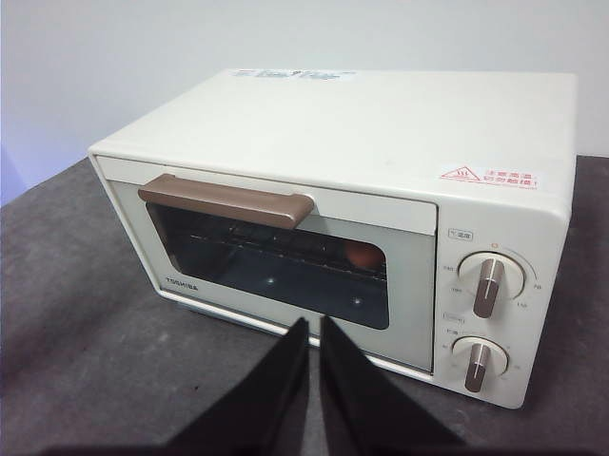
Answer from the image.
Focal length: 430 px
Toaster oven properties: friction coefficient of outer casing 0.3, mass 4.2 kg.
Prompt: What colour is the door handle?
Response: The door handle is brown.

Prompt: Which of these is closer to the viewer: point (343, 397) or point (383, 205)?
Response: point (343, 397)

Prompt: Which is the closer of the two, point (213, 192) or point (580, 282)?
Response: point (213, 192)

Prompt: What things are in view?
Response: A toaster oven on a dark surface, with a reddish-brown round item inside.

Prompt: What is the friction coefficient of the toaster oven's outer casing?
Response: The friction coefficient of the outer casing is 0.3.

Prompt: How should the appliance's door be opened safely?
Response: Pull the handle gently, avoiding hot surfaces.

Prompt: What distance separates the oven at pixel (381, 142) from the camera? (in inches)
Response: 11.8

